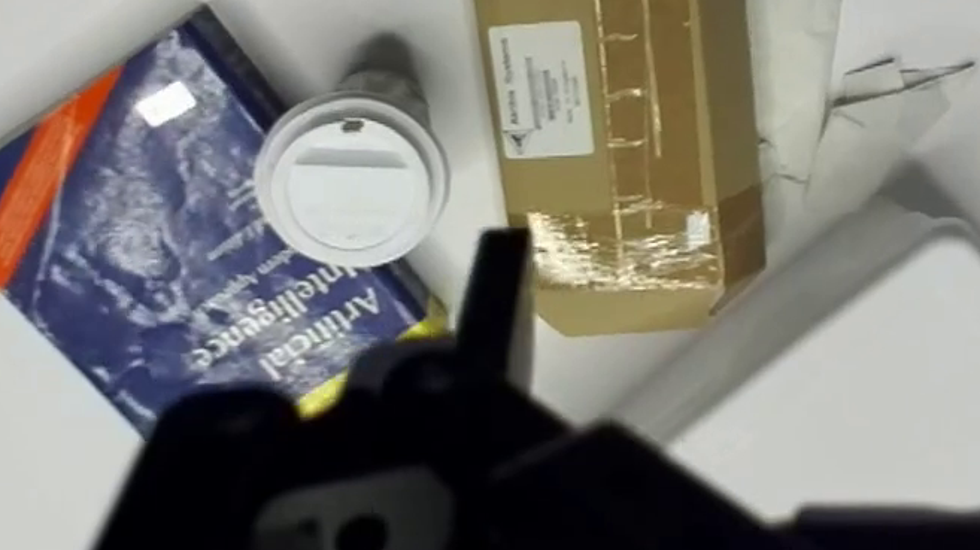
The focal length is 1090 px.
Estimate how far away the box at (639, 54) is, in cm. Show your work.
True span ≈ 14.2 cm
Edge pixels: (487, 66), (748, 47)
Apparent span = √((748 - 487)² + (66 - 47)²) = 262 px
Depth = focal length × true span / apparent span = 1090 × 14.2 / 262 = 59.1 cm
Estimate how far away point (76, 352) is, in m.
0.62
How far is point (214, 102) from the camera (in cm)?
59.3
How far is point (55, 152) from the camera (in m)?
0.59
